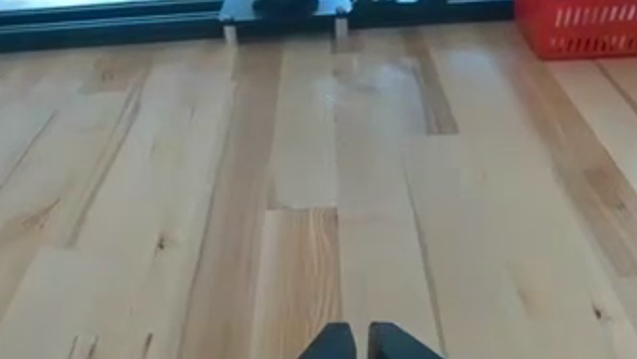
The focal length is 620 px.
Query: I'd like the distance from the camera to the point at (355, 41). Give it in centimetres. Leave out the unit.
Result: 59.8
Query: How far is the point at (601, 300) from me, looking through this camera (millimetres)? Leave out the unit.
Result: 297
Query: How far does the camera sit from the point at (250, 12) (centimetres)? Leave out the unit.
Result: 61.1
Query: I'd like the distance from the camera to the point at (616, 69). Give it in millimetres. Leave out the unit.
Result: 513
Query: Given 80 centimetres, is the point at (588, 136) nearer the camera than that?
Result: Yes.
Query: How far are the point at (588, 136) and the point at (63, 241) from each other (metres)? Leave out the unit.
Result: 0.348
